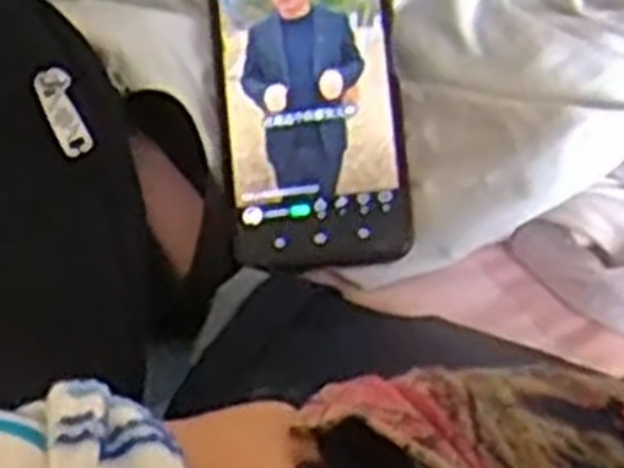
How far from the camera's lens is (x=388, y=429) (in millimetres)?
251

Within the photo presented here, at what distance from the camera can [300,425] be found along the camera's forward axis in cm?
26.0

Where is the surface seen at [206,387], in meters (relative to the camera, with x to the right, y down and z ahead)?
(-0.044, 0.064, 0.467)

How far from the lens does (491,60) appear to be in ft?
1.599

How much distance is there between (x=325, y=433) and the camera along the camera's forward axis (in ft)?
0.849

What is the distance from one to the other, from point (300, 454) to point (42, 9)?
26.8cm

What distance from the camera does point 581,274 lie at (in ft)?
1.623

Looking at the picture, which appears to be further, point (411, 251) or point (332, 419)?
point (411, 251)

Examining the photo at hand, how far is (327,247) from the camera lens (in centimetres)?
48.1

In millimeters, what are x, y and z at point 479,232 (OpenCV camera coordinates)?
(69, 0, 481)

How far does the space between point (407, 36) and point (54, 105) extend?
0.156 meters

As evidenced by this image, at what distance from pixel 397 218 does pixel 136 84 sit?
0.410 feet

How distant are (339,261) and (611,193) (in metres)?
0.117

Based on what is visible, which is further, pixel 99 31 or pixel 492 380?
pixel 99 31

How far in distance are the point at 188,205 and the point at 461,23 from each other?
0.137 metres

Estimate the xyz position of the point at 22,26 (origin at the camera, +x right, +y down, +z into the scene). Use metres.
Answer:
(-0.117, -0.083, 0.452)

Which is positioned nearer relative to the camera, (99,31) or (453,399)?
(453,399)

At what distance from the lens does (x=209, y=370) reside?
468 mm

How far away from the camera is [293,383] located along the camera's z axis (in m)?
0.467

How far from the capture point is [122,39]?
0.492 meters

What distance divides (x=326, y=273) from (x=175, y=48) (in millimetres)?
118
